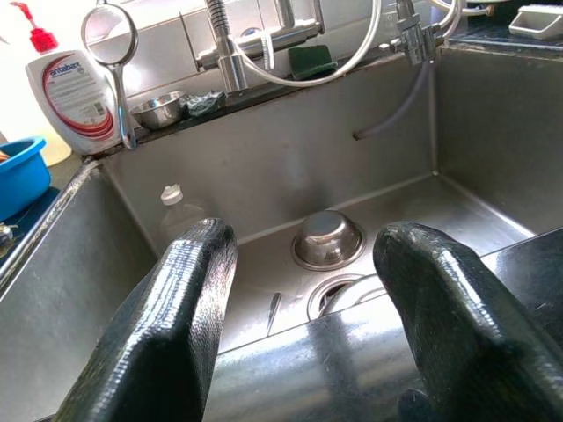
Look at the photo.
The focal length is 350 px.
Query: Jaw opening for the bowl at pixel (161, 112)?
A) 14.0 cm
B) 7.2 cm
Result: B
